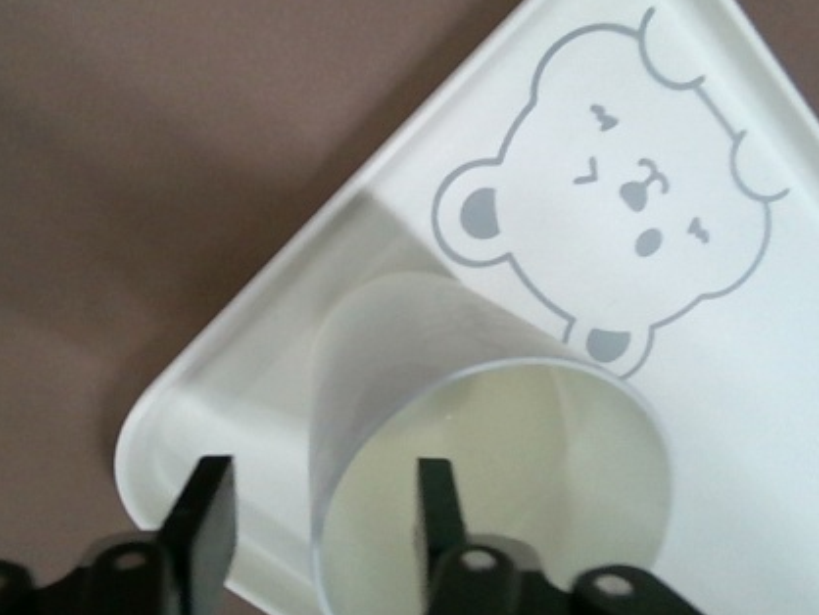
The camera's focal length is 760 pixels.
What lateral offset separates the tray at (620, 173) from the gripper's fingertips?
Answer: Maybe 8.4 centimeters right.
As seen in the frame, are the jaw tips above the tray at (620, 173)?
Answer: No.
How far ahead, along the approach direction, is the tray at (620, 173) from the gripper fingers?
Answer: 6.7 centimeters along the approach axis.
